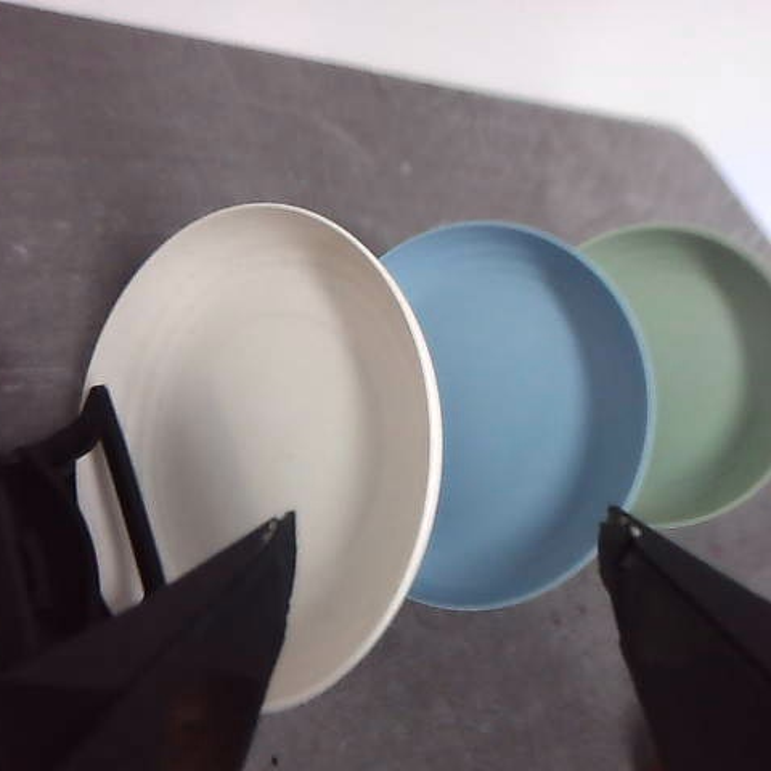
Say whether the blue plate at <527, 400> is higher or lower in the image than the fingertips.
Higher.
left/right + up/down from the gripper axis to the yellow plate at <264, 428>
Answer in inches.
3 in left, 2 in down.
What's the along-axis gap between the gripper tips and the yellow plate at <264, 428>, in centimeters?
18 cm.
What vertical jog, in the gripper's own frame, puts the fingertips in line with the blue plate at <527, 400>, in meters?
0.07 m down.
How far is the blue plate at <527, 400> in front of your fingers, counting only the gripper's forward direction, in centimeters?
24 cm.
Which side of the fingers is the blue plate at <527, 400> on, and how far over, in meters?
0.04 m right.
